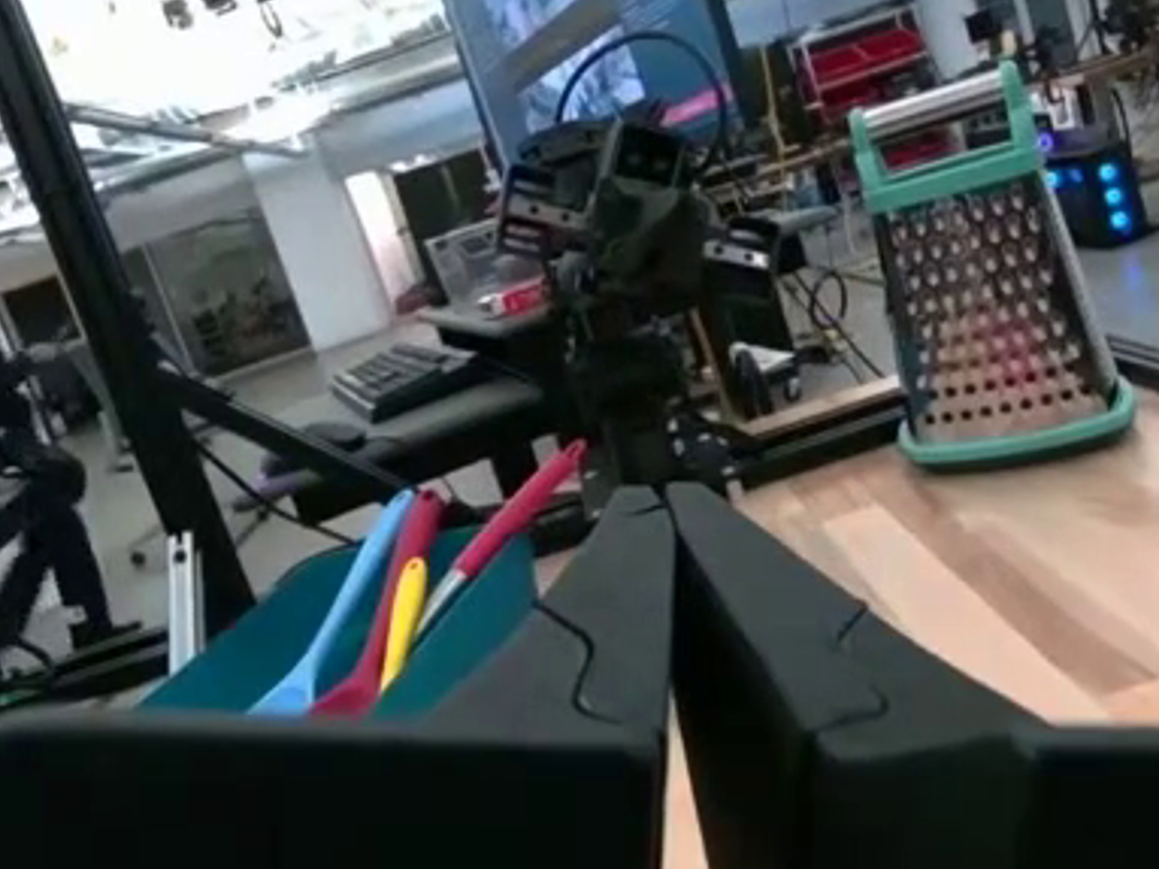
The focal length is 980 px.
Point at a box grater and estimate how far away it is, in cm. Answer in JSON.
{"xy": [1015, 386], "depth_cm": 64.9}
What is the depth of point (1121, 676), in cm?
41.7
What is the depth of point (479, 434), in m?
1.093
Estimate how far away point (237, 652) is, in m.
0.626
